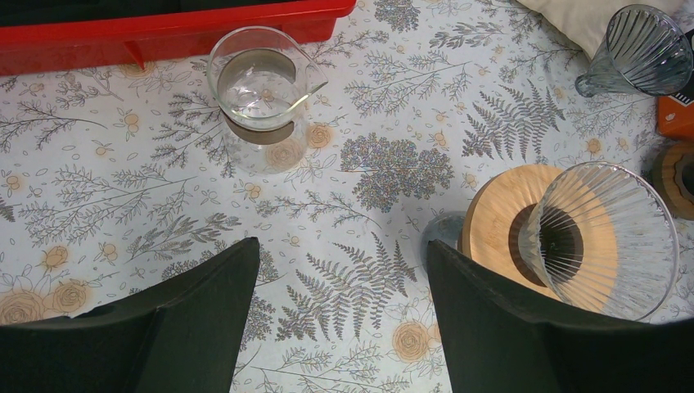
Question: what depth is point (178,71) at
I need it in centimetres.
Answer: Its depth is about 37.2 cm.

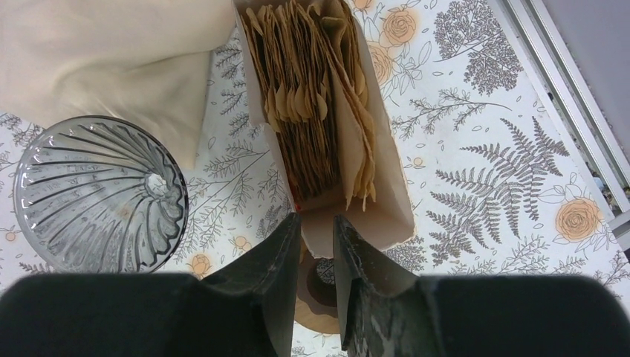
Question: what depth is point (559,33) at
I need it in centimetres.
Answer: Its depth is about 31.4 cm.

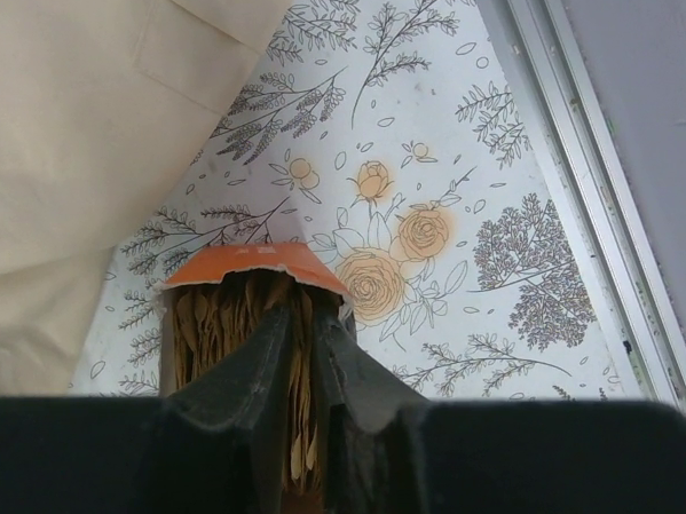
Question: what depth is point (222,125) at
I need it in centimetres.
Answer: Its depth is about 24.6 cm.

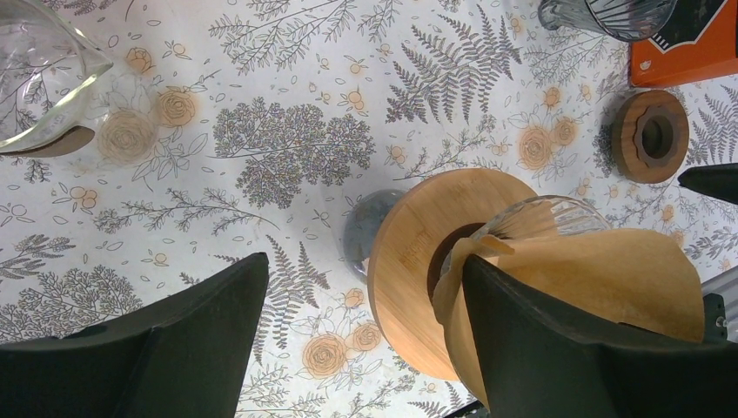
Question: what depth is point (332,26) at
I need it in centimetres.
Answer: Its depth is about 31.0 cm.

